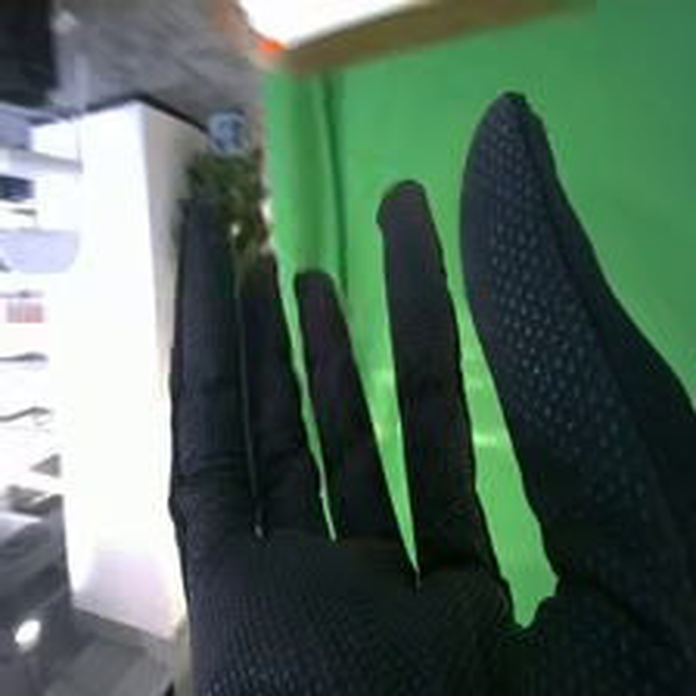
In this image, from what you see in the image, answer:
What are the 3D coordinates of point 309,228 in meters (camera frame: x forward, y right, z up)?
(1.229, -0.148, 0.231)

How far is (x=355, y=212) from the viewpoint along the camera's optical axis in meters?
1.17

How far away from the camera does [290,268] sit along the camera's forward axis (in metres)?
1.25

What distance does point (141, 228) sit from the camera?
8.750 feet

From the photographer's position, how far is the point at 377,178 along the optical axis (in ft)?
3.72

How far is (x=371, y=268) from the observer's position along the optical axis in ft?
3.81

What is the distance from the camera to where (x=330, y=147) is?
3.886 feet

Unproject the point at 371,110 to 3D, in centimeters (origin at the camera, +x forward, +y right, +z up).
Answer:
(111.8, 6.3, 42.2)

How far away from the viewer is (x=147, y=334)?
271.3 cm

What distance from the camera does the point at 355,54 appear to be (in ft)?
0.97

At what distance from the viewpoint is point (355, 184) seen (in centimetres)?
116.0
